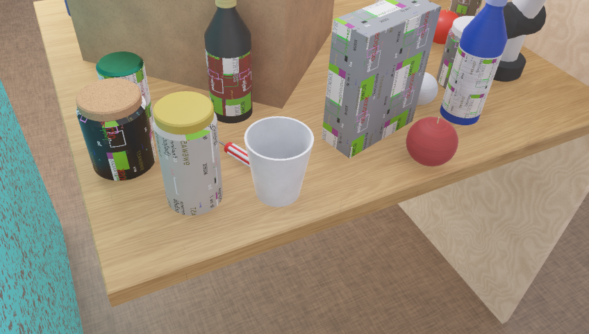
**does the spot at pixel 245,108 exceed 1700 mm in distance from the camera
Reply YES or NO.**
NO

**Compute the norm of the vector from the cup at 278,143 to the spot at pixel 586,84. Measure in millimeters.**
About 643 mm.

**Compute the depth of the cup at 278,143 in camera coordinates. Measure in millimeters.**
691 mm from the camera.

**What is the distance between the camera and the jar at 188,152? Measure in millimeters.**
The camera is 581 mm from the jar at 188,152.

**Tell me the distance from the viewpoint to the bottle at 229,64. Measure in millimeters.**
The camera is 738 mm from the bottle at 229,64.

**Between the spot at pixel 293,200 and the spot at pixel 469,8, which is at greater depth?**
The spot at pixel 469,8 is further.

